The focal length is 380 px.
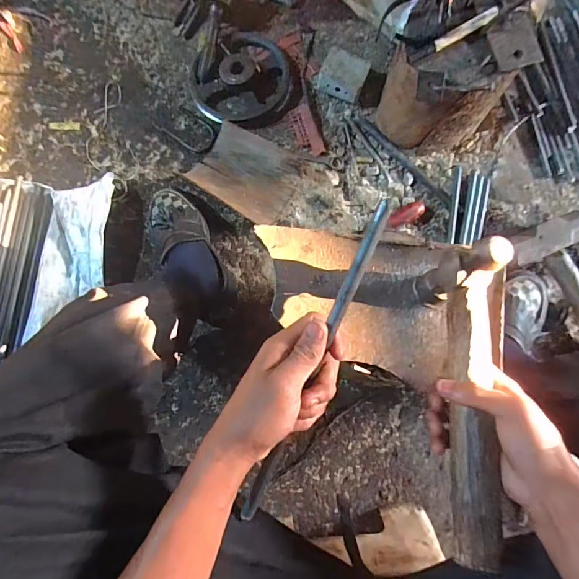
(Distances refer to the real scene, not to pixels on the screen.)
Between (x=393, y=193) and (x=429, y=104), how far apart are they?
0.168 m

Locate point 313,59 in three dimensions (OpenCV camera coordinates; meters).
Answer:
(0.049, -0.468, 0.782)

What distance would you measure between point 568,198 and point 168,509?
0.820 meters

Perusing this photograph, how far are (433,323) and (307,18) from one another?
70.0cm

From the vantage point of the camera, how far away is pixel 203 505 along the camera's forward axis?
10.86 inches

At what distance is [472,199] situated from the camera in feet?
2.324

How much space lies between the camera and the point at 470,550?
1.024ft

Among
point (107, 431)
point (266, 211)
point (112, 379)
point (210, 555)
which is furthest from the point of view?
point (266, 211)

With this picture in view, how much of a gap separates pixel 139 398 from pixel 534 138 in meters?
0.805

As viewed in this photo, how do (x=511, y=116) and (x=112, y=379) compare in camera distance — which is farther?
(x=511, y=116)

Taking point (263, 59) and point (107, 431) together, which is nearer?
point (107, 431)

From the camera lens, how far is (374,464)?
2.090ft

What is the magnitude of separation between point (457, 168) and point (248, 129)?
403 millimetres

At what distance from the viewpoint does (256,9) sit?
2.597 feet

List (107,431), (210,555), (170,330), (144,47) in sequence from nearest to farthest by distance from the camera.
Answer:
(210,555) < (107,431) < (170,330) < (144,47)

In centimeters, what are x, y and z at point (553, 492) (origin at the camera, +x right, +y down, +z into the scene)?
(20.1, 15.5, 29.3)

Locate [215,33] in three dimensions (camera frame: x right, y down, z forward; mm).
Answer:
(-146, -504, 755)

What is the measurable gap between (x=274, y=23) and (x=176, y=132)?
0.308 meters

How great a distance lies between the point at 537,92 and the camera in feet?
2.442

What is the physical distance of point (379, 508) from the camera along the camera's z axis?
2.019 feet

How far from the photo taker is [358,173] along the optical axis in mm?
741

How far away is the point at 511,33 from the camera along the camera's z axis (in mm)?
561

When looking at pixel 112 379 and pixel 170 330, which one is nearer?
pixel 112 379
